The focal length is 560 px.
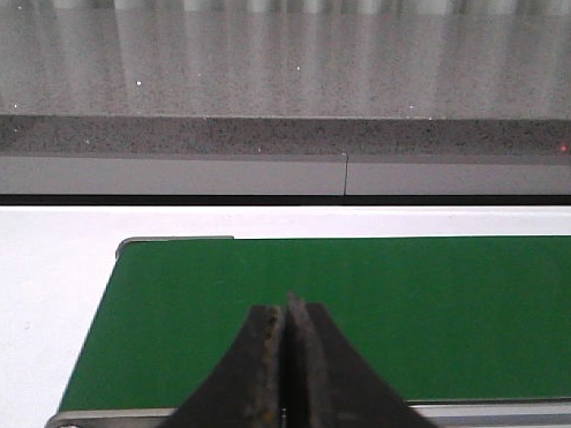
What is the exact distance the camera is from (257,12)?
3.626 ft

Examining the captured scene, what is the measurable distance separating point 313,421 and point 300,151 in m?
0.486

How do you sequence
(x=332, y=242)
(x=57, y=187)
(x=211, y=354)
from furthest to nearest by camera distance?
1. (x=57, y=187)
2. (x=332, y=242)
3. (x=211, y=354)

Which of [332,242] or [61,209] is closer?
[332,242]

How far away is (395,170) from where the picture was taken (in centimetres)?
58.7

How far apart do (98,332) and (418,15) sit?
3.209ft

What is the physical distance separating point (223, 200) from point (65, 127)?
6.66 inches

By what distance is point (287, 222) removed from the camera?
0.563 metres

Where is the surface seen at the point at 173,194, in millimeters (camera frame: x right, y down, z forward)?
(-118, -21, 594)

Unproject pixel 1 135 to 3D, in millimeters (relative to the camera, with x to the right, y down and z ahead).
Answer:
(-274, -76, 548)

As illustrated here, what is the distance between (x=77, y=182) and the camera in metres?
0.582

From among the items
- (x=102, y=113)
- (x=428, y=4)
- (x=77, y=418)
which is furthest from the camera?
(x=428, y=4)

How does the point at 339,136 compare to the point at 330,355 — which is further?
the point at 339,136

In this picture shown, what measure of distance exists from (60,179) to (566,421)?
49.5 centimetres

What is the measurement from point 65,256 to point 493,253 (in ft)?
1.158

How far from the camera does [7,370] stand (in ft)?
1.226

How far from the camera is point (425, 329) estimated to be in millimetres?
311

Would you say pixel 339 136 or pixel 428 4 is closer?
pixel 339 136

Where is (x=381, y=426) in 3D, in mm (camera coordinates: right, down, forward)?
(12, 27, 73)

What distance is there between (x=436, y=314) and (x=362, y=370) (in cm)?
24.7

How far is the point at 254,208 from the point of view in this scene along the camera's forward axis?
58.6cm

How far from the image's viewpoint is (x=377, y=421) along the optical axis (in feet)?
0.242

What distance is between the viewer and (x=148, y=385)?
0.891 ft
